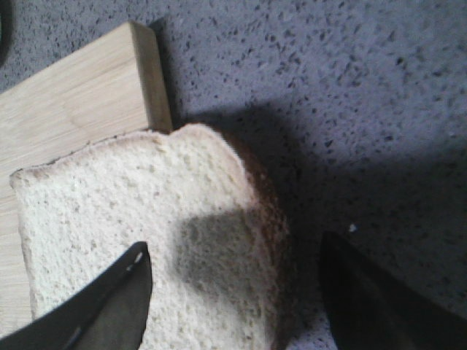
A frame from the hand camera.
The planar move that aligns the end effector with the cutting board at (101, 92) is 7 centimeters to the left and 4 centimeters up.
The forward offset of the cutting board from the gripper's fingertips along the gripper's pointing direction is 9 centimeters.
